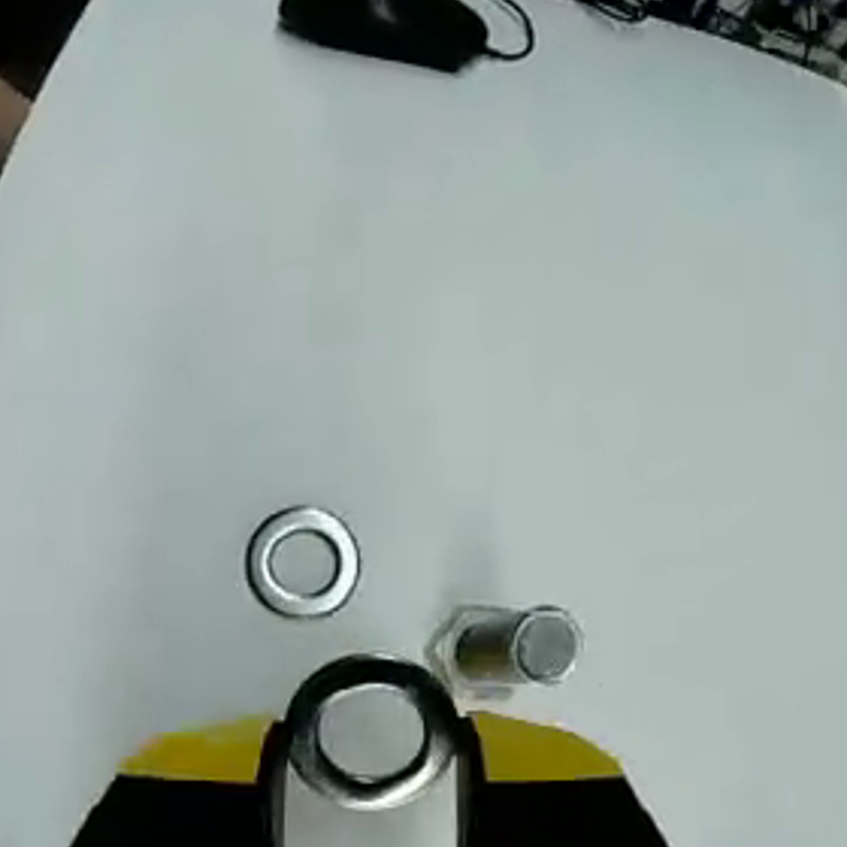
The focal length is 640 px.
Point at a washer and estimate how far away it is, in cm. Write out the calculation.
Pixel: (304, 518)
Opposite edges: (246, 562), (358, 562)
Size in the image = 358 − 246 = 112 px
Real size ≈ 3.6 cm
Depth = focal length × real size / size in the image = 640 × 3.6 / 112 = 20.6 cm
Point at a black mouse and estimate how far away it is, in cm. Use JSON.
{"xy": [373, 10], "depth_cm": 27.8}
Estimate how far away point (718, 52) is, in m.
0.326
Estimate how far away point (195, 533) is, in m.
0.206
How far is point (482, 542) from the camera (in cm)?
20.9
